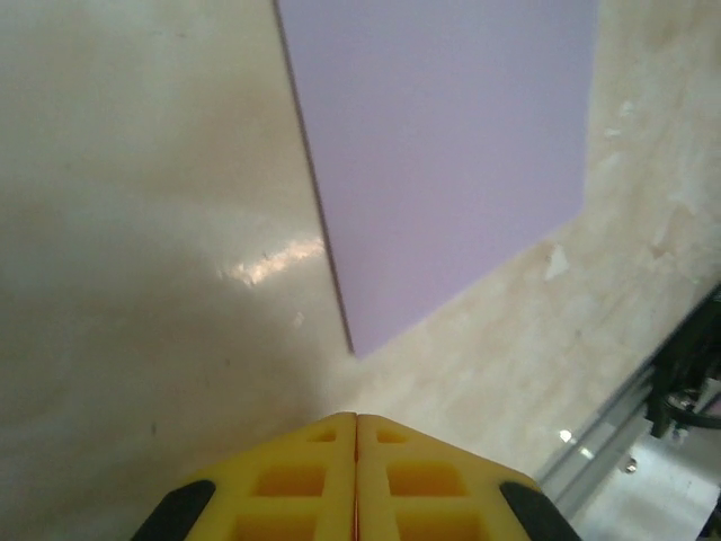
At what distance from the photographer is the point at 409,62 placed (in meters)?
0.086

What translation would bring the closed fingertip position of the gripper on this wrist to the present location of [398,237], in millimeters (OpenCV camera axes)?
(9, -42, 5)

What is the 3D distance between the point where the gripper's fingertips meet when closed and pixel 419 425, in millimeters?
37

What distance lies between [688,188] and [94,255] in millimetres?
246

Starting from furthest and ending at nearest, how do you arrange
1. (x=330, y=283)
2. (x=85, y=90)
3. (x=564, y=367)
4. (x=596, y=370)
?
(x=596, y=370), (x=564, y=367), (x=330, y=283), (x=85, y=90)

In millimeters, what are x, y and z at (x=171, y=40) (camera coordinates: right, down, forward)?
(-25, -32, 61)

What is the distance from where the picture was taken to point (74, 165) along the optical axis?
0.058 metres

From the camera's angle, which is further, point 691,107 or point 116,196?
point 691,107

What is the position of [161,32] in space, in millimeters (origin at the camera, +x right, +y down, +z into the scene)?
(-26, -33, 60)

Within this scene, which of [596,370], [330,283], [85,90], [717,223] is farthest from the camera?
[717,223]

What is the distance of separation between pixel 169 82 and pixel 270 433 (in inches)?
2.66

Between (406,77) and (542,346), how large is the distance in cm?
11.3

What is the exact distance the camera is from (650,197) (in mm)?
182

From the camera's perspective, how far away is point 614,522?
0.312 meters

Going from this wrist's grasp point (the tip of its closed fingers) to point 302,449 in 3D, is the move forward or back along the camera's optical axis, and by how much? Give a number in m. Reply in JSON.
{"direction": "back", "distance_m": 0.019}

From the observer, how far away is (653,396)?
0.888ft

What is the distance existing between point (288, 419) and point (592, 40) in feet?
0.424

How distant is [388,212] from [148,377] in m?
0.055

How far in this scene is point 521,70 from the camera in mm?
108

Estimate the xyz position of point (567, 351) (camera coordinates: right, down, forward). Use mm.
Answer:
(85, 30, 174)

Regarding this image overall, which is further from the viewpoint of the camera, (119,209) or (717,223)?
(717,223)

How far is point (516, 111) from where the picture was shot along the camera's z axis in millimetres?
111

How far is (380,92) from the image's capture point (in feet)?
0.277

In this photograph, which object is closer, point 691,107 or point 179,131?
point 179,131

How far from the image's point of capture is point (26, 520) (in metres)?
0.067

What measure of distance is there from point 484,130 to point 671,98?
11.4cm

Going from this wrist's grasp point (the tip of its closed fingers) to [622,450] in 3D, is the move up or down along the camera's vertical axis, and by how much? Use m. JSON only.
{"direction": "down", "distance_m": 0.073}
